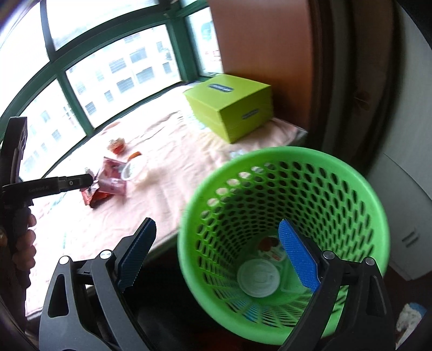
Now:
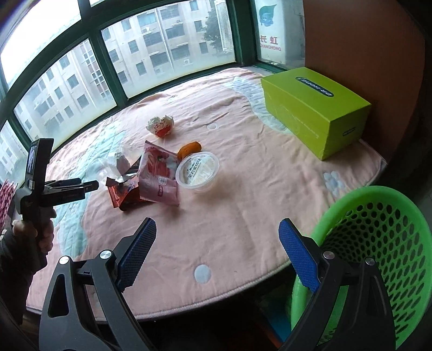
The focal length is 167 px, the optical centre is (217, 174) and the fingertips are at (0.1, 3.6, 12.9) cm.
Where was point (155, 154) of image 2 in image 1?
[110, 164]
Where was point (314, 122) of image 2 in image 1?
[213, 115]
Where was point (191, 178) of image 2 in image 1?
[131, 175]
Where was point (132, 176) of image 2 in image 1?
[96, 182]
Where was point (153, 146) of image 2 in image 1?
[109, 159]
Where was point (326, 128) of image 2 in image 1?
[218, 117]
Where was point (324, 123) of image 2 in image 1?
[217, 113]
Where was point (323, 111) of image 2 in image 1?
[216, 105]
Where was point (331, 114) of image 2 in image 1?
[221, 105]
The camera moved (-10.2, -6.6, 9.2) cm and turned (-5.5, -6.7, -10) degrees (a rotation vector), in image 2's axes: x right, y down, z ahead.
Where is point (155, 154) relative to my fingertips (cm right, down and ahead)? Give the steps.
In image 1: (110, 164)
Lens distortion: too large to triangulate
Depth by eye ≈ 28.4 cm
Right of the camera ≈ -11.1 cm
Down from the camera ≈ -3.6 cm
Offset = (right, down, depth) − fingertips = (-11.1, -3.6, 28.4) − (0.1, 3.6, 12.9) = (-11.2, -7.2, 15.5) cm
Between the fingers? no
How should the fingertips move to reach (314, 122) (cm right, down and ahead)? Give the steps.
In image 1: (213, 115)
Lens distortion: too large to triangulate
Depth by eye ≈ 22.6 cm
Right of the camera ≈ 15.6 cm
Down from the camera ≈ -8.3 cm
Offset = (right, down, depth) − fingertips = (15.6, -8.3, 22.6) − (0.1, 3.6, 12.9) = (15.5, -11.9, 9.7) cm
Between the fingers? no
